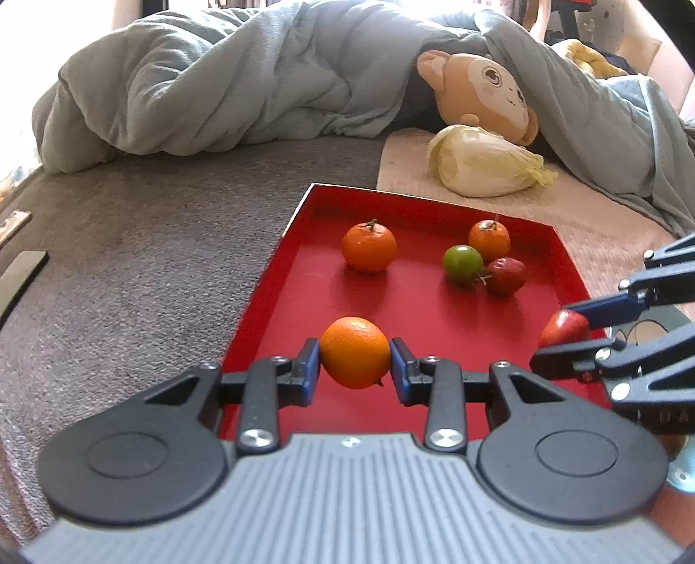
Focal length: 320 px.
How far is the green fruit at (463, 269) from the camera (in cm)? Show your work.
Physical size ≈ 3.2 cm
Endpoints: (461, 244), (465, 285)
Apparent size = sqrt((465 - 461)^2 + (285 - 244)^2) = 41 px
Distance from the camera = focal length * physical size / apparent size = 320 * 3.2 / 41 = 25.0 cm
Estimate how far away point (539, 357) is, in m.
0.141
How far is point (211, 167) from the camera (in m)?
0.390
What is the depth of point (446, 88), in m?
0.409
